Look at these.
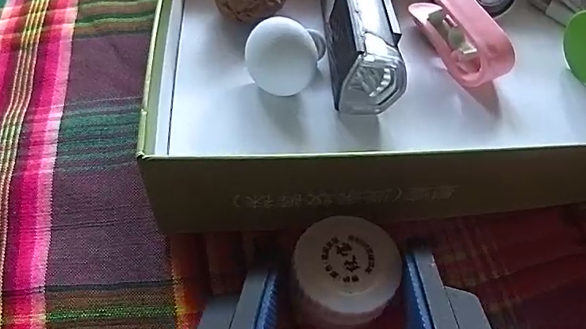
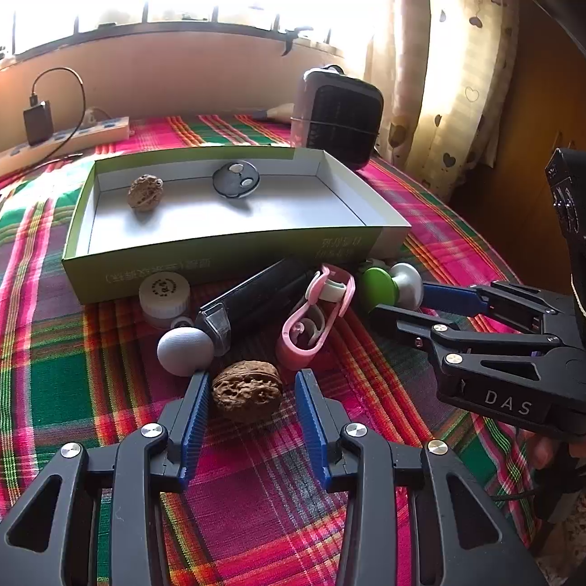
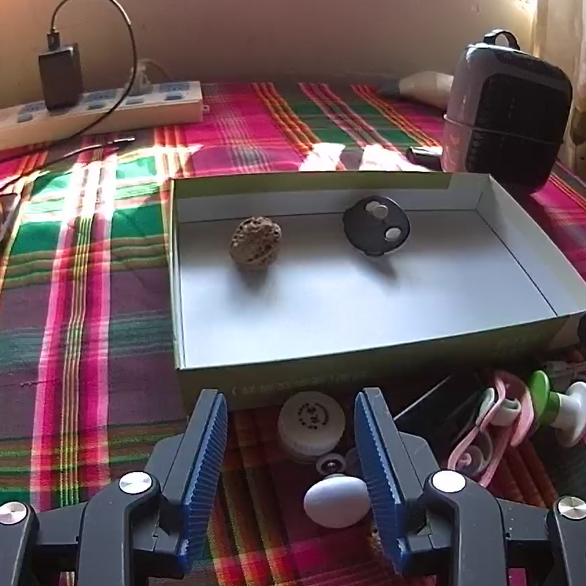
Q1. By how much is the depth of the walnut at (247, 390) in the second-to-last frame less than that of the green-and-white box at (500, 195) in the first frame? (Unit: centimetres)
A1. 3.3

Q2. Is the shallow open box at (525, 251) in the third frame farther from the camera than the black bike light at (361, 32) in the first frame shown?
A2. Yes

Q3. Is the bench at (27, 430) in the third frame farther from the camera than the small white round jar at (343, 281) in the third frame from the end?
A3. Yes

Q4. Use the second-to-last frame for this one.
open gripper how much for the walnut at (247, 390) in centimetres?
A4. 2.9

